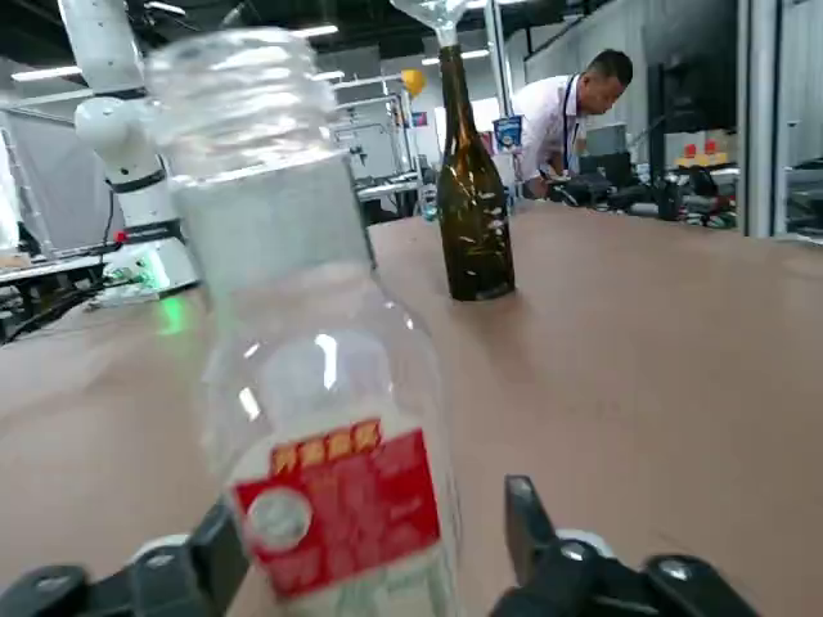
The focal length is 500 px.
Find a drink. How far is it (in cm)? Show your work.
Location: (470, 187)
Edge pixels: (455, 45), (482, 298)
Size in pixels = sqrt((482 - 455)^2 + (298 - 45)^2) = 254 px
Physical size ≈ 29.2 cm
Distance = focal length * physical size / size in pixels = 500 * 29.2 / 254 = 57.5 cm
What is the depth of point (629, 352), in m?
0.397
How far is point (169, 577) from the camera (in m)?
0.094
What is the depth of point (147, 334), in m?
0.736
